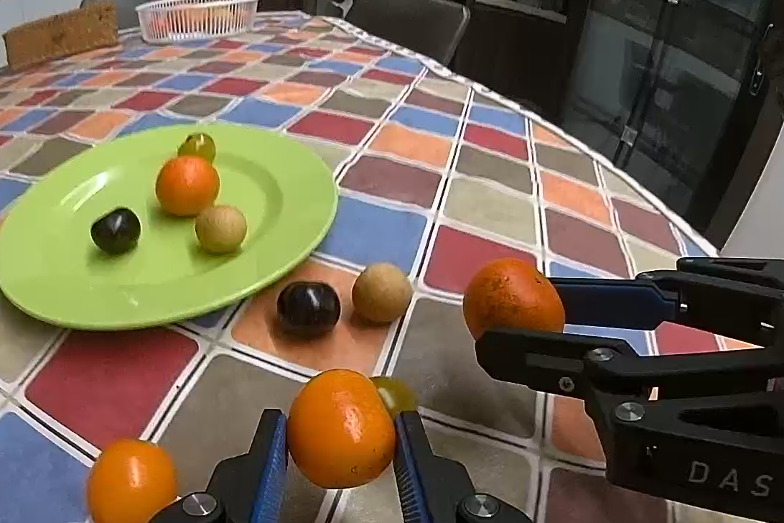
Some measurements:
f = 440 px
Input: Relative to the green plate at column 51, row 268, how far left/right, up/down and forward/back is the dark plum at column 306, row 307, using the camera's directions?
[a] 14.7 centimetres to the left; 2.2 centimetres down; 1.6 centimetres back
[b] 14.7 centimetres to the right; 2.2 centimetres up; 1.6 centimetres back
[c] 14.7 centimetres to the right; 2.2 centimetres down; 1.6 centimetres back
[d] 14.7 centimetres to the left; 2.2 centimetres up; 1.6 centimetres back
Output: c
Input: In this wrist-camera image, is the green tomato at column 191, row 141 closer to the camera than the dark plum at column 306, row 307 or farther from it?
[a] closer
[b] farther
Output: b
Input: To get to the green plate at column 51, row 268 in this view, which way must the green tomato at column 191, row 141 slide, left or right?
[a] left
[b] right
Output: a
